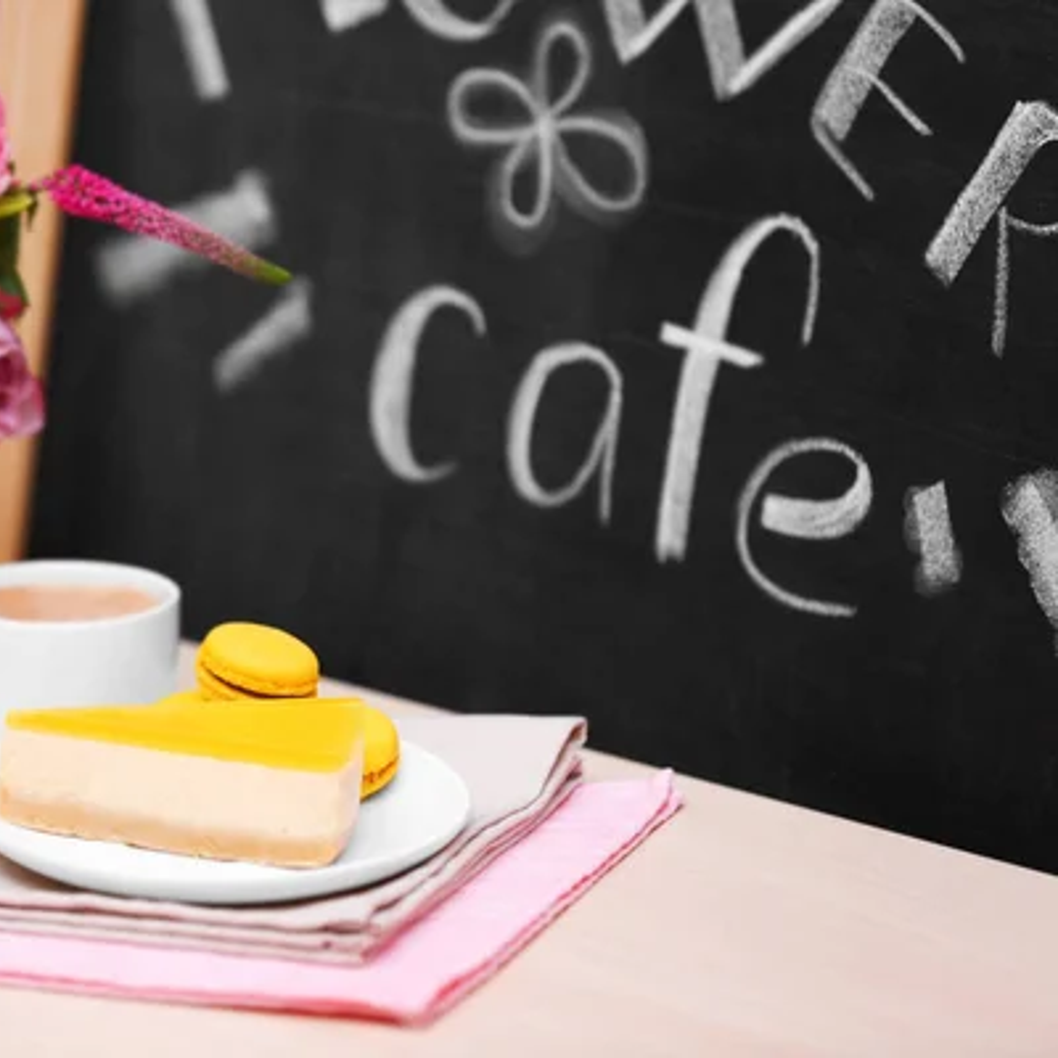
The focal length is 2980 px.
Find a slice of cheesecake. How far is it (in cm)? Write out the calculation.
Pixel: (191, 778)
Edges: (1, 771), (358, 784)
Span in pixels = sqrt((358 - 1)^2 + (784 - 771)^2) = 357 px
Physical span ≈ 11.7 cm
Distance from the camera = focal length * physical span / span in pixels = 2980 * 11.7 / 357 = 97.7 cm
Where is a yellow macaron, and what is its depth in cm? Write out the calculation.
Pixel: (255, 665)
Edges: (199, 659), (318, 670)
Span in pixels = sqrt((318 - 199)^2 + (670 - 659)^2) = 120 px
Physical span ≈ 4.2 cm
Distance from the camera = focal length * physical span / span in pixels = 2980 * 4.2 / 120 = 104.3 cm
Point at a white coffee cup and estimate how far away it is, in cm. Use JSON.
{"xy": [40, 651], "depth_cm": 110.3}
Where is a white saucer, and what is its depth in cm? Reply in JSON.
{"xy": [194, 879], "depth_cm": 96.0}
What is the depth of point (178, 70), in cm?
129.4
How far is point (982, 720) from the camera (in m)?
1.10
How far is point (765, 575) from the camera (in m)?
1.15
